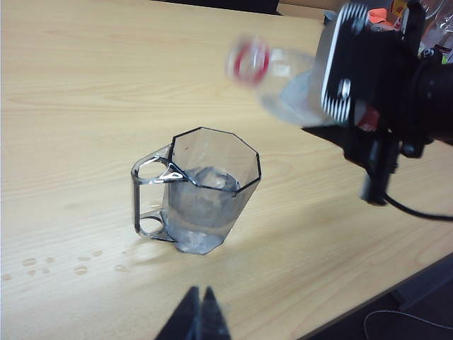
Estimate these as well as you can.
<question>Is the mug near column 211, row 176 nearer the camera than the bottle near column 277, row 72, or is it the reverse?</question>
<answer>the bottle</answer>
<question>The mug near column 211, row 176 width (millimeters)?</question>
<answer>~97 mm</answer>
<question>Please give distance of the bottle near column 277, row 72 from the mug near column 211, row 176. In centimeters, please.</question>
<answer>~12.3 cm</answer>
